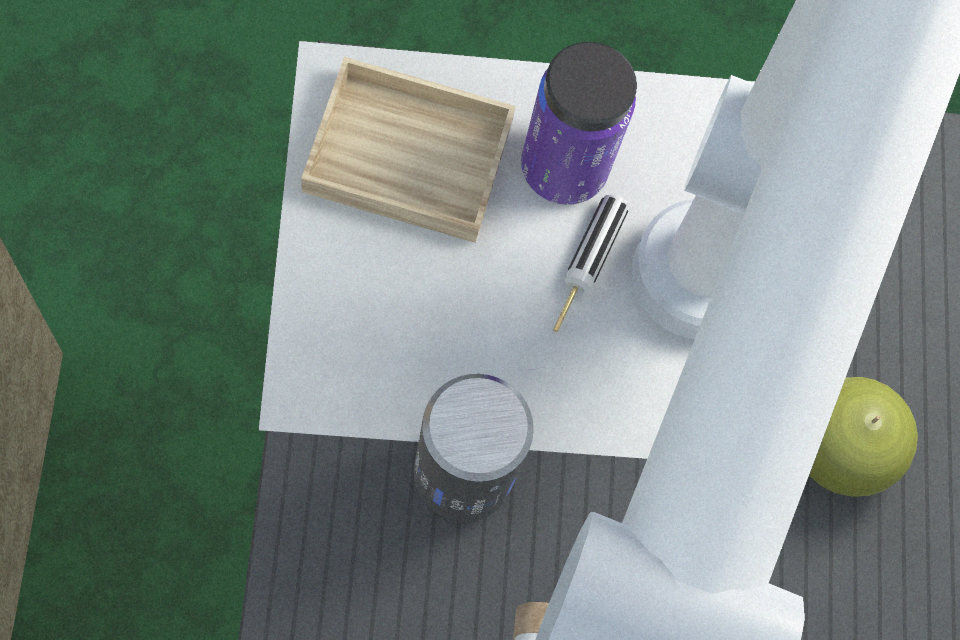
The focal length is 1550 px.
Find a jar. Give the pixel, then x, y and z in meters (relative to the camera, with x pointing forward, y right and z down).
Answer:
(578,122), at (0.978, 0.062, -0.125)

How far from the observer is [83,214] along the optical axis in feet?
6.544

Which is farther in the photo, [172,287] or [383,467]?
[172,287]

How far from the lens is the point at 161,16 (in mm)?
2099

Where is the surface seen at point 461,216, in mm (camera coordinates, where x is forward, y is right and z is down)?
(1083, -13, -72)

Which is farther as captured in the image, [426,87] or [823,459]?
[426,87]

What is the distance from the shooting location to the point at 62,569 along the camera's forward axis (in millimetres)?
1843

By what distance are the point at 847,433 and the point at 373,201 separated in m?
0.352

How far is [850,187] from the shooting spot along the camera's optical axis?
1.777 feet

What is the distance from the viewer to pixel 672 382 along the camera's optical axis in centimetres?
105.8

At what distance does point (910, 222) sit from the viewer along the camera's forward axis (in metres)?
1.115

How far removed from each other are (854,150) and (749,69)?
1.649 meters

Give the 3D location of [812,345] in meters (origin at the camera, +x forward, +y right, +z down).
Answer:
(0.532, 0.114, 0.009)

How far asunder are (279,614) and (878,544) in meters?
0.399

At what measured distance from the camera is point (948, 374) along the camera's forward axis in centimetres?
107.8

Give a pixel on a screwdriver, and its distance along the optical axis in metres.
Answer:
[594, 248], 1.065 metres

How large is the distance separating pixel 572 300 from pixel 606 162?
0.097 metres

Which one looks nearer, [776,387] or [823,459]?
[776,387]

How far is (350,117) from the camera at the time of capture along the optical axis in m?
1.101
